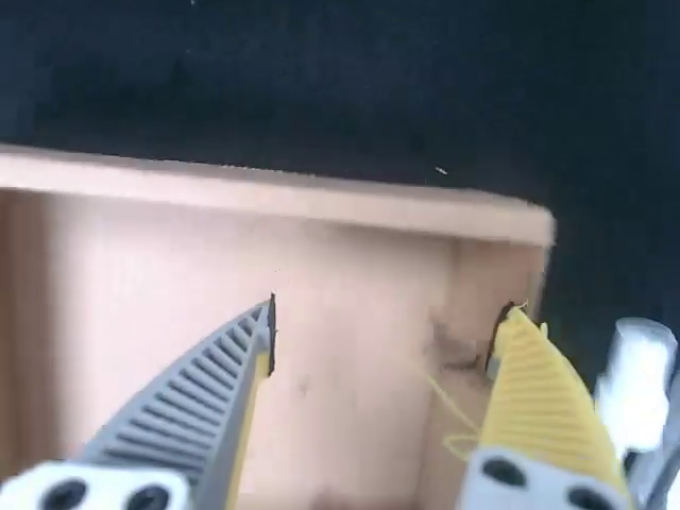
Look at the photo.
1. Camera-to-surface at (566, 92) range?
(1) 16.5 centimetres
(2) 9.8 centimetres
1
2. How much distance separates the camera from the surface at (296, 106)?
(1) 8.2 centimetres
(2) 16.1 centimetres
2
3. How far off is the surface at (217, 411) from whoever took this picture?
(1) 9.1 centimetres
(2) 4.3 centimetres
1
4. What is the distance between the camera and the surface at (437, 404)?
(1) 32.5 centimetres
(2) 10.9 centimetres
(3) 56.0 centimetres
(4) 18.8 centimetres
4
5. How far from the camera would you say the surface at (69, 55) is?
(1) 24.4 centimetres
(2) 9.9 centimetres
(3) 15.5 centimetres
3
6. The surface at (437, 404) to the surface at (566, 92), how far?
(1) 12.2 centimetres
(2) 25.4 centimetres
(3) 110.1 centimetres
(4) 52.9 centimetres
1
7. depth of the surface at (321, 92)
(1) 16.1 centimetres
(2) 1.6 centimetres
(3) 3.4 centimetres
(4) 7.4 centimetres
1
